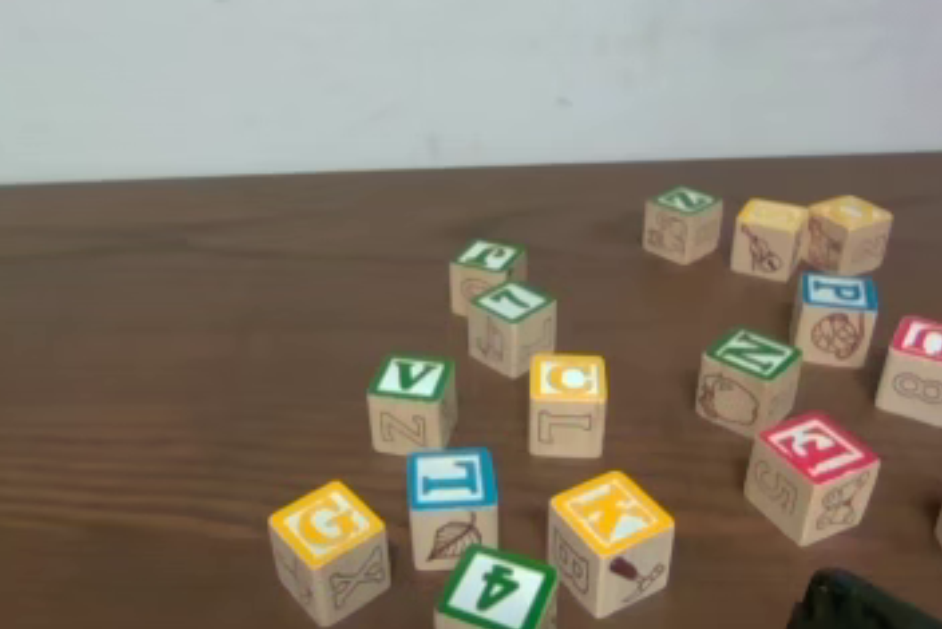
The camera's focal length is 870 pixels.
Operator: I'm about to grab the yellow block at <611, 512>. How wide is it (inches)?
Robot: 1.1 in.
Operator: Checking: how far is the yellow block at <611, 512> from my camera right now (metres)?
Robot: 0.285 m.
